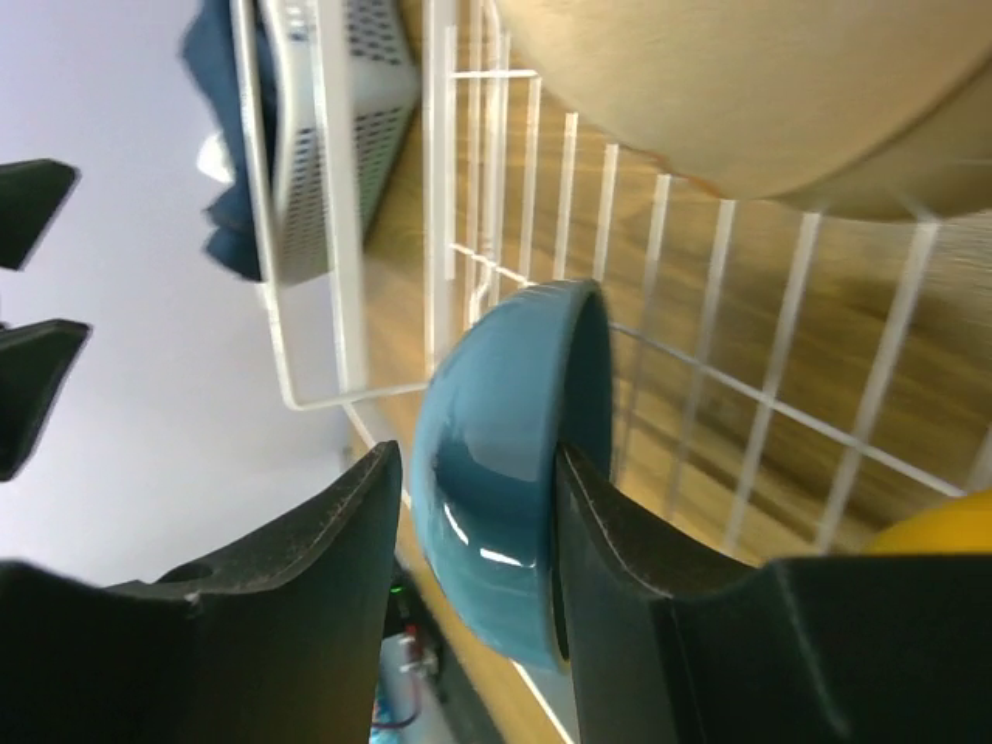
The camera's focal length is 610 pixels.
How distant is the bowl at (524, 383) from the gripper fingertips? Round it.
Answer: That's about 0.02 m.
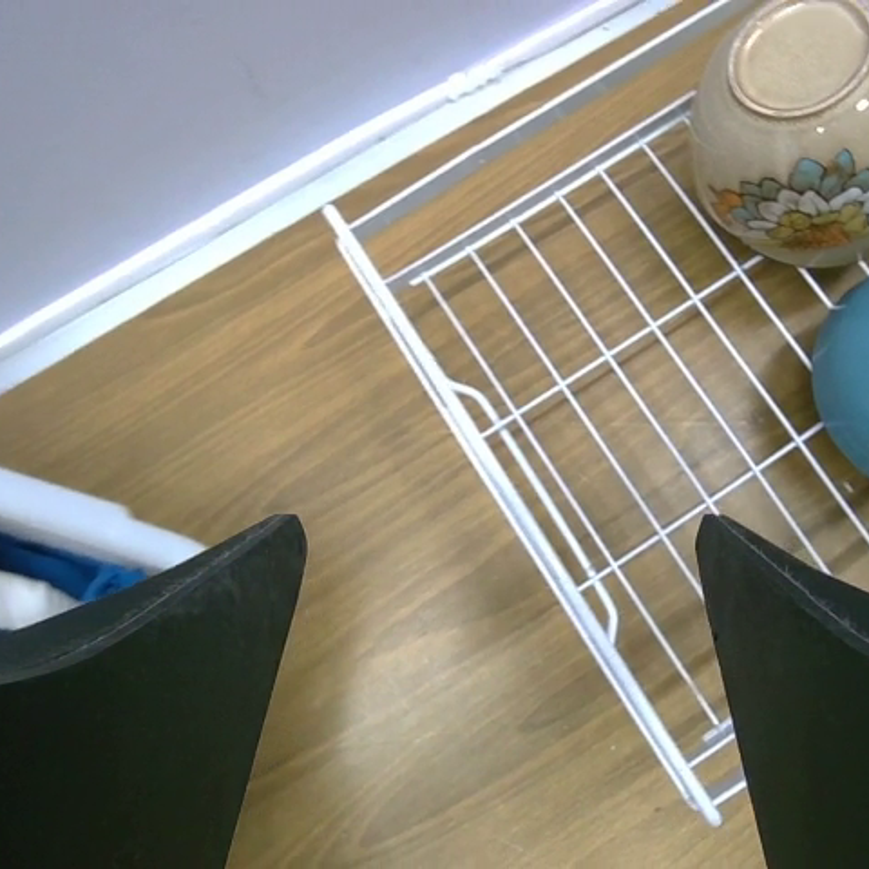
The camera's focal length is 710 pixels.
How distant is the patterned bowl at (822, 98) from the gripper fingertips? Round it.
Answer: That's about 0.24 m.
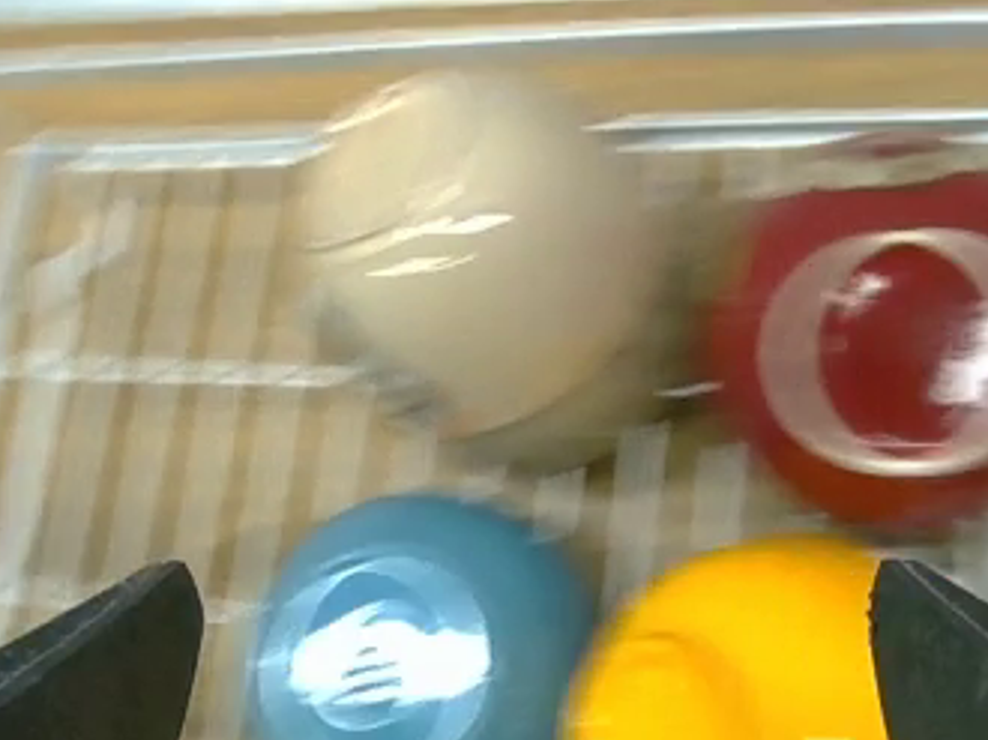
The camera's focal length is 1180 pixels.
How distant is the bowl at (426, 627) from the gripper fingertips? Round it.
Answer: That's about 0.19 m.
